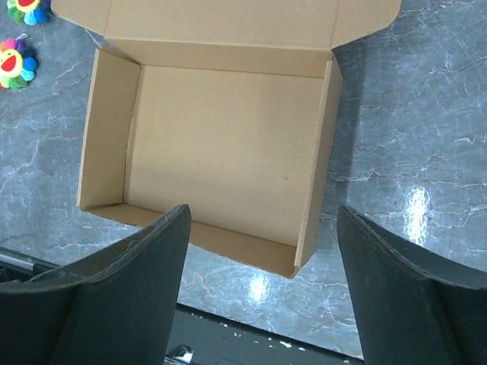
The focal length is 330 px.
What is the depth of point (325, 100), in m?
0.276
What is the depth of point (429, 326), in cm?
6.6
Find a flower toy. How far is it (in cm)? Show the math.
Position in the image: (18, 60)
Edge pixels: (18, 39), (18, 88)
Apparent span = 88 - 39 = 49 px
True span ≈ 7.0 cm
Depth = focal length · true span / apparent span = 330 · 7.0 / 49 = 47.1 cm
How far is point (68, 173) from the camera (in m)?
0.456
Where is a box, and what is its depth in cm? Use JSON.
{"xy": [215, 90], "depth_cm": 37.7}
